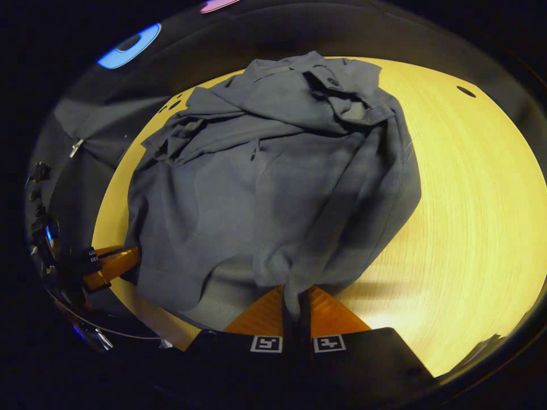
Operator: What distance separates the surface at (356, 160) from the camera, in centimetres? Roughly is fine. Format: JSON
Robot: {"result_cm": 15}
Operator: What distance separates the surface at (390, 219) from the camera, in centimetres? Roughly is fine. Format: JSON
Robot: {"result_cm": 12}
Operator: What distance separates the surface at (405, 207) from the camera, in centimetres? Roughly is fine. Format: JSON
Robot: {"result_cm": 12}
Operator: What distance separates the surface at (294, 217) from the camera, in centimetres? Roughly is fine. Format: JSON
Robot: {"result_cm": 15}
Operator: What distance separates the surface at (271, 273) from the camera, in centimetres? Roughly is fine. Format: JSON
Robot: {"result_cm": 13}
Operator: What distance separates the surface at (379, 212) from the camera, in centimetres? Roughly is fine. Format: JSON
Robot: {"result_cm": 13}
